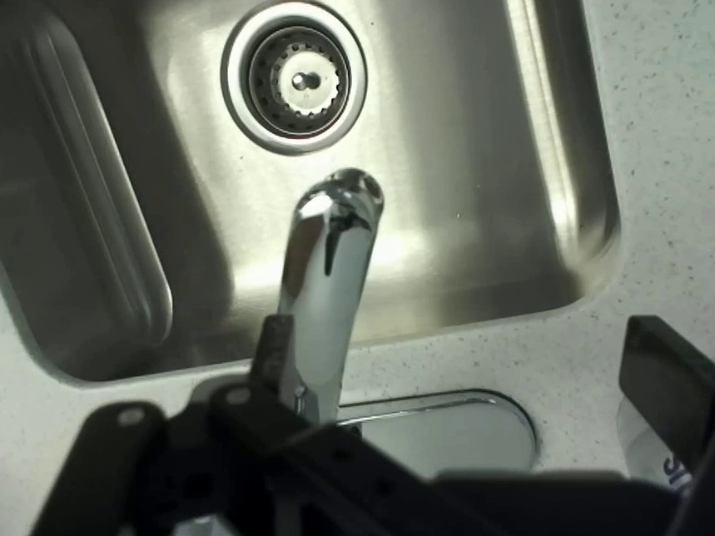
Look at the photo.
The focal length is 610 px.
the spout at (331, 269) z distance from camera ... 18.3 cm.
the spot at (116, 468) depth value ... 9.4 cm.
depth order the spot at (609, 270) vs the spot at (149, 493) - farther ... The spot at (609, 270).
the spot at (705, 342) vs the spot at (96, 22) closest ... The spot at (705, 342).
